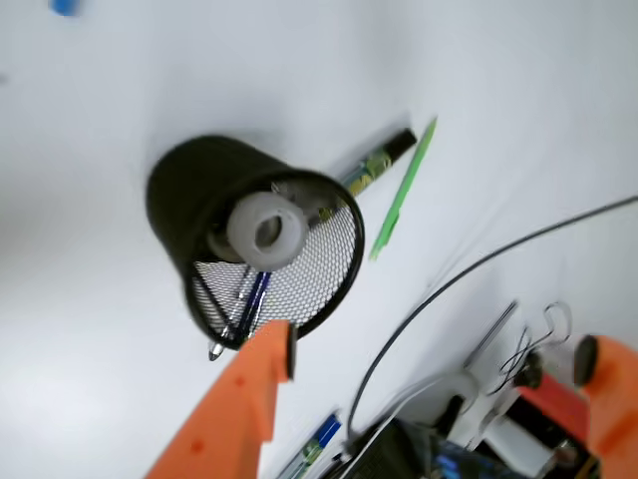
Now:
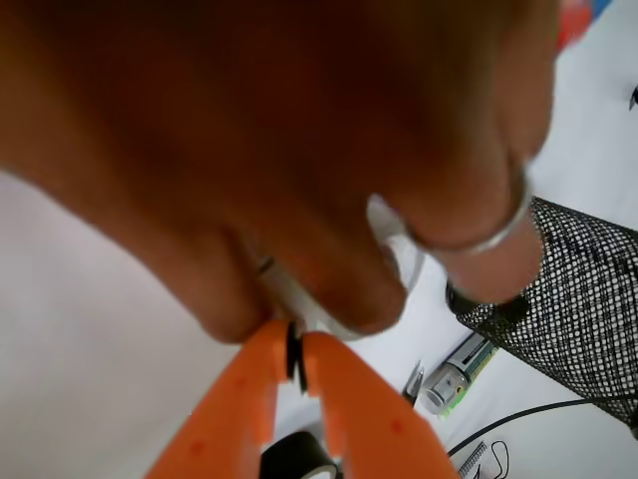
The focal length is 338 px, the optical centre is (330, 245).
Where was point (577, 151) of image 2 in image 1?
out of view
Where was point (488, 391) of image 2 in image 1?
[464, 240]
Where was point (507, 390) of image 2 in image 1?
[513, 241]
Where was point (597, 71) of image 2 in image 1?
out of view
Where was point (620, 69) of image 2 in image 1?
out of view
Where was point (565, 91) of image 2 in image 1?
out of view
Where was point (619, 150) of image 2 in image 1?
out of view
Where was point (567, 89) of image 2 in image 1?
out of view
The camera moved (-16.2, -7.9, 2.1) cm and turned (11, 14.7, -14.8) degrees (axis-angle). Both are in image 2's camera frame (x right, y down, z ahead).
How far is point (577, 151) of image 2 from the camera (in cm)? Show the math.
Same point in image 1: out of view, so can't triangulate
Estimated depth ≈ 24.2 cm
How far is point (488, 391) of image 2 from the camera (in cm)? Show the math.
Same point in image 1: (464, 240)
Lens distortion: small
Corrected for the turn = (464, 240) rotated by (-11, -14.7, 14.8) degrees = (362, 326)
Disparity in x = 362 − 488 = -126 px
Pixels from centre = 362 − 330 = 32 px
Depth = (focal length × move right − pixels from centre × move ahead) / disparity = (338 × (-16.2) − 32 × 2.1) / (-126) = (-5475.6 − 67.2) / (-126) = -5542.8 / (-126) = 44.0 cm
